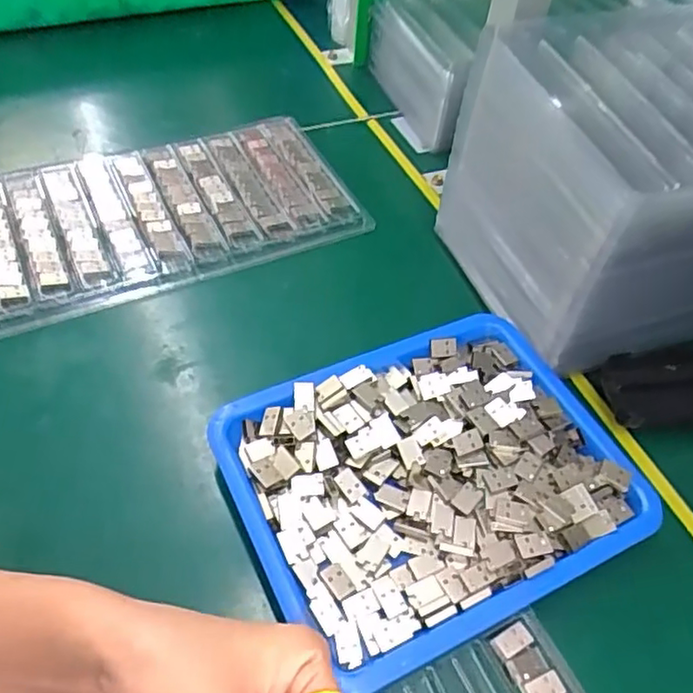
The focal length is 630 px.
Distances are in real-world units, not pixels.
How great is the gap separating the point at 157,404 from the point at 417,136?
0.368m

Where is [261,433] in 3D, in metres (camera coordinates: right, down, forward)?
(-0.050, 0.051, 0.375)

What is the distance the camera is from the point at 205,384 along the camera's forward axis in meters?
0.419

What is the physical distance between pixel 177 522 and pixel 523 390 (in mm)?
224

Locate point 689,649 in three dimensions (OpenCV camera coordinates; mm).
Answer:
(181, 160, 333)

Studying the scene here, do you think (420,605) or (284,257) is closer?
(420,605)

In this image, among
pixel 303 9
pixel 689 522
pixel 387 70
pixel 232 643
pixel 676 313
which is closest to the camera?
pixel 232 643

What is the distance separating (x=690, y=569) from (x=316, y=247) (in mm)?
336

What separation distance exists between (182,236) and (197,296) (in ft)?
0.198

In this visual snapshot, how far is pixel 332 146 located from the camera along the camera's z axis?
0.628 m

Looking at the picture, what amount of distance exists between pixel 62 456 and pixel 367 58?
0.538m

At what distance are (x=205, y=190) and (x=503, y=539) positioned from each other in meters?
0.361

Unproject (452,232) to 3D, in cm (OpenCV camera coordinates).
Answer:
(8.4, -9.0, 50.3)

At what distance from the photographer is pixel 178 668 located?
226 mm

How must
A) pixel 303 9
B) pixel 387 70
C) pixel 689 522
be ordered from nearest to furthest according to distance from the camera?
pixel 689 522, pixel 387 70, pixel 303 9

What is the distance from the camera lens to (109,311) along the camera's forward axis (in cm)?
45.6

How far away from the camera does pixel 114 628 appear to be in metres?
0.238

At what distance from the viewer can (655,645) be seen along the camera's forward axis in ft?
1.091

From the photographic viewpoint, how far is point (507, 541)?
34.0 cm

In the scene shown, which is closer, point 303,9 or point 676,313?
point 676,313

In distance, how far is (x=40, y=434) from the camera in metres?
0.392

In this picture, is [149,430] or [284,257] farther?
[284,257]

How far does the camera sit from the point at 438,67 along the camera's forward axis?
56.0 centimetres
